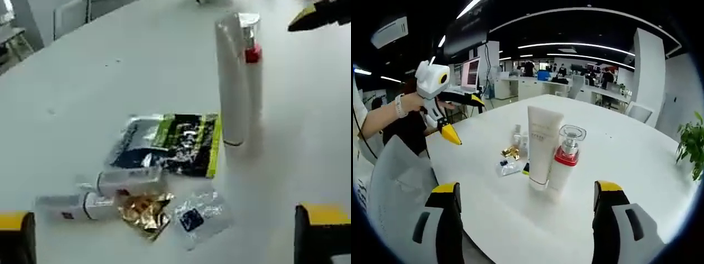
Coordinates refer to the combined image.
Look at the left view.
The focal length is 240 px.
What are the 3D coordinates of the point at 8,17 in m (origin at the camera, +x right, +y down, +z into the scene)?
(-3.542, -2.303, 3.644)

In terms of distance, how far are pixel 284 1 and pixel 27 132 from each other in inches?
39.48

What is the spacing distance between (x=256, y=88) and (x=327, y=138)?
0.460ft

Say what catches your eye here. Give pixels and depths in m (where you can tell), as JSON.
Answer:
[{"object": "red collar", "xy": [254, 55], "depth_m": 0.246}, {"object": "white tube", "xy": [229, 81], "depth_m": 0.217}, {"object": "round white table", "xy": [14, 137], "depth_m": 0.435}, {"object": "clear sachet", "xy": [198, 217]}, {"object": "gold sachet", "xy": [146, 213], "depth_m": 0.270}, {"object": "dark green packet", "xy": [171, 145], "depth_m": 0.344}]

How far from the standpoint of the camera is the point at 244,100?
0.25 m

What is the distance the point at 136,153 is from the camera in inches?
13.54

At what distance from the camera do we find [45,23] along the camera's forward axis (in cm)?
223.8

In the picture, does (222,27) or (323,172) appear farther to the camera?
(323,172)

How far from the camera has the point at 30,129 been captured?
44.6 centimetres

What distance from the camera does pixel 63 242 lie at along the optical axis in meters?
0.25

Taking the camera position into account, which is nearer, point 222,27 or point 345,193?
point 222,27

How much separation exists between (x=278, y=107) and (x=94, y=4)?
3700 millimetres

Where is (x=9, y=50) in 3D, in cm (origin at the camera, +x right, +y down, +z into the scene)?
(-218.1, -100.8, 241.2)

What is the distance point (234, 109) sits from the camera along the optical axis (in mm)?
243

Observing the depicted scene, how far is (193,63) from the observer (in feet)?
1.70

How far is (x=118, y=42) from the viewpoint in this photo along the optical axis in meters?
0.73

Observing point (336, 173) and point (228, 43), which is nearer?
point (228, 43)

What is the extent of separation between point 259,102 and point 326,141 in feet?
0.39
